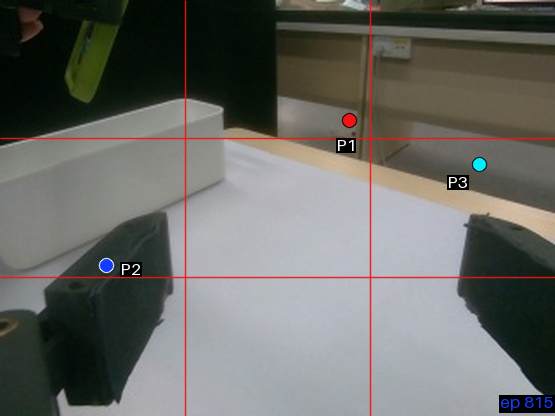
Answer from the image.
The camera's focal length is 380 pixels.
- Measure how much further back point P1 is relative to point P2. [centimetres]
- 268.7 cm
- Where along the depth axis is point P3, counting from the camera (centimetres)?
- 211.3 cm
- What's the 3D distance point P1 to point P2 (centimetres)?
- 282.2 cm
